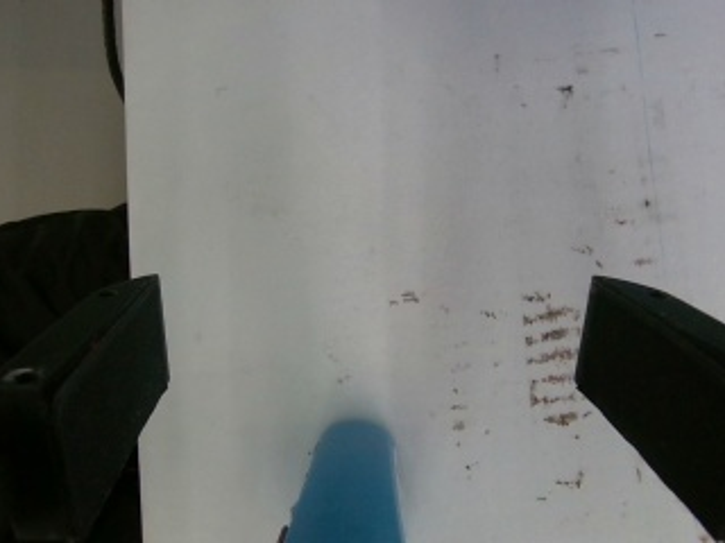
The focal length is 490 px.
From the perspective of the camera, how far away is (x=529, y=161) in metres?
0.28

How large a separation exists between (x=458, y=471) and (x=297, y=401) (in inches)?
3.77

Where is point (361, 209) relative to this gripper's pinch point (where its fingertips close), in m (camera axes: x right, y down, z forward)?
(-0.001, -0.042, 0.169)

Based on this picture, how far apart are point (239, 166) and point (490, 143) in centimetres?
14.4

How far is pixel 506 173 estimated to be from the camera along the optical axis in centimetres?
28.0

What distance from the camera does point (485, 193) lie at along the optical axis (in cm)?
28.0

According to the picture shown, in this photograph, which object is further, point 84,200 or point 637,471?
point 84,200

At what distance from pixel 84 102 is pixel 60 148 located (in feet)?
0.35

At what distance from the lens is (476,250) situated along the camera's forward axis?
0.913ft

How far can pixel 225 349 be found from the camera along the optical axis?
28.0 centimetres

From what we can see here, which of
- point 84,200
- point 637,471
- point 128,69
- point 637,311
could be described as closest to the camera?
point 637,311

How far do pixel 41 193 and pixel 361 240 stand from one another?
97.6 cm

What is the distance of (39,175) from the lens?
3.208ft

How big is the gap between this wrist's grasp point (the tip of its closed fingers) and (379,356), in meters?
0.17

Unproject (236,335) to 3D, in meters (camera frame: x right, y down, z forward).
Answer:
(-0.073, 0.037, 0.280)

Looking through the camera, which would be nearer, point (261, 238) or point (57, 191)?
point (261, 238)

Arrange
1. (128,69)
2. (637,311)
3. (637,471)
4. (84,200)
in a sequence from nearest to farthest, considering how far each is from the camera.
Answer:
(637,311) → (637,471) → (128,69) → (84,200)

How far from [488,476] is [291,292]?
147mm

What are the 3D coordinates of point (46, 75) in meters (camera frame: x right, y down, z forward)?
(-0.669, -0.416, 0.988)

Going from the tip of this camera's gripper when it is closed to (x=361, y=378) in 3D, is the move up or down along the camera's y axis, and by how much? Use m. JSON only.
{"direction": "down", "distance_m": 0.054}

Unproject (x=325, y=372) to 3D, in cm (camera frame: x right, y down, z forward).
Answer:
(-2.1, 5.7, 27.8)

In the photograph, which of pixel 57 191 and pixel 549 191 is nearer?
pixel 549 191

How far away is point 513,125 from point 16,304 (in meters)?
0.39

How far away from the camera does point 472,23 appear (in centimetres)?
28.5

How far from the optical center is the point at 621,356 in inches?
3.47

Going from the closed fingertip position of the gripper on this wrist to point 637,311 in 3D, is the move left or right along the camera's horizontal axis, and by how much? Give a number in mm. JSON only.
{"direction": "right", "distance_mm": 45}

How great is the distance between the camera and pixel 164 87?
0.29m
